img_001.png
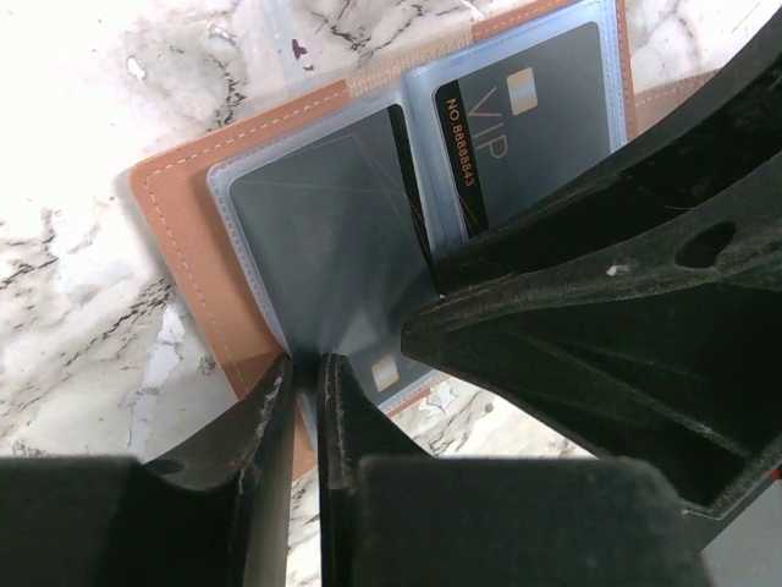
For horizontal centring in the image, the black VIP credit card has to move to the left.
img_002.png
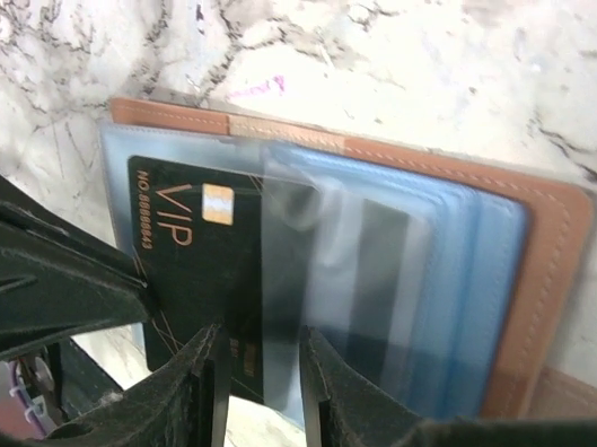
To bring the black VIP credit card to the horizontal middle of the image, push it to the right.
